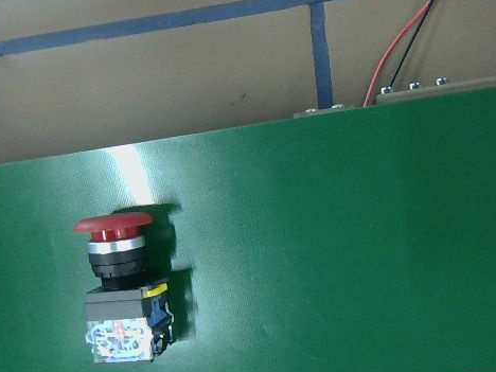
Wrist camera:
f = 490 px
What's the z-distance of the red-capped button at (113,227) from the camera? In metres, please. Approximately 0.265m.
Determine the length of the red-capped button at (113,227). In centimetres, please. Approximately 3.6cm.
